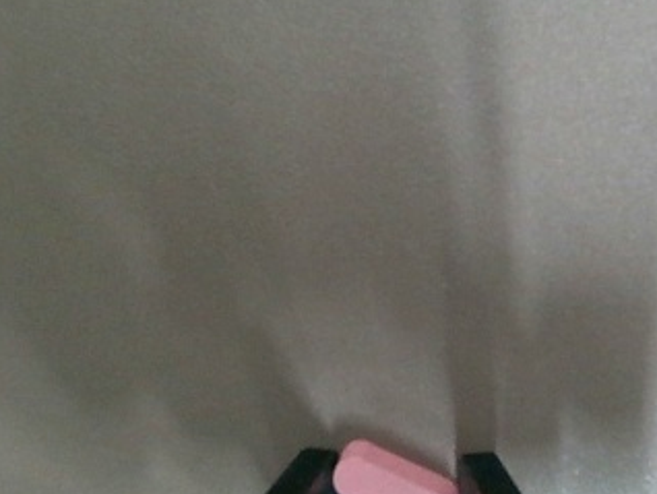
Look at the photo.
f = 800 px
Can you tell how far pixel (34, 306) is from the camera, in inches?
6.3 in.
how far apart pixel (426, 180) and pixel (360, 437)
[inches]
2.0 in.
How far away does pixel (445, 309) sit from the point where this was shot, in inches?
5.8 in.
